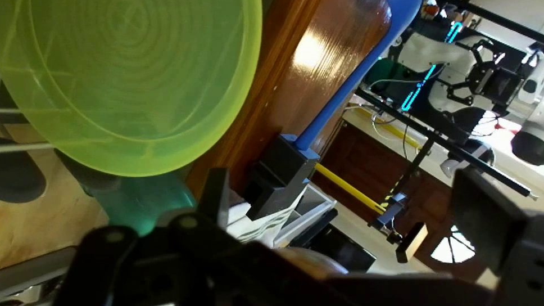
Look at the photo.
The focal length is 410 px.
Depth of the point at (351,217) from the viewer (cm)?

450.2 centimetres

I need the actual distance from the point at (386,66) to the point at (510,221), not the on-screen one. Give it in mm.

1452 millimetres

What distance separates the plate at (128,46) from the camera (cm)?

24.7 centimetres

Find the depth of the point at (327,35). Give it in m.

0.428 metres

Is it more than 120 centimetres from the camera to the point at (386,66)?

yes

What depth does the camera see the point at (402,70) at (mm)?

1511 millimetres

